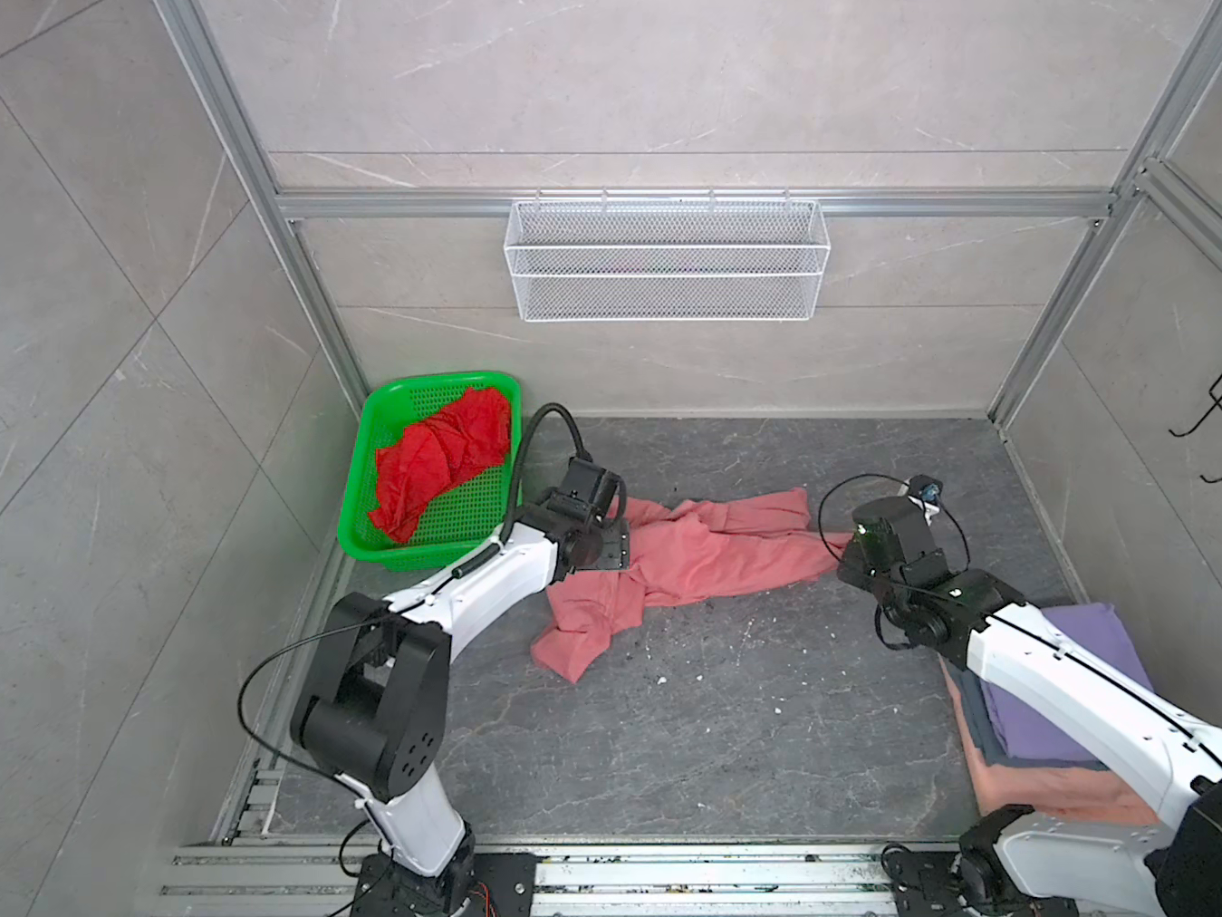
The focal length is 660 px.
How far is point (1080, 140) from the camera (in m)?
0.889
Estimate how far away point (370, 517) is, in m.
1.013
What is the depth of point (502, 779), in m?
0.833
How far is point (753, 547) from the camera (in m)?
0.918
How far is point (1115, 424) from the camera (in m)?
0.986
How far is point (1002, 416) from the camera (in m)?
1.245
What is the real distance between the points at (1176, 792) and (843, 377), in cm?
86.1
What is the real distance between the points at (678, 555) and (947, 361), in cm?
63.2
